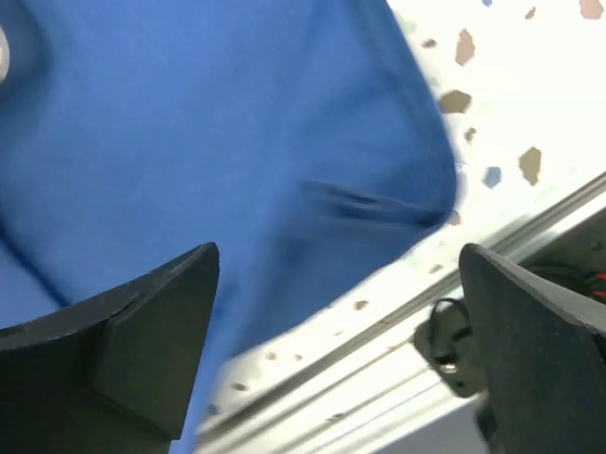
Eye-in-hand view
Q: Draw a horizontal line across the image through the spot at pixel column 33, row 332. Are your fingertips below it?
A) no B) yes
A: A)
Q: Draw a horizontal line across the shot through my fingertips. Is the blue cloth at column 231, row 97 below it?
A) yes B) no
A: B)
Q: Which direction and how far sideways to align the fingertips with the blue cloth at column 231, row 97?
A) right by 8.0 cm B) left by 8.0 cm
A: B)
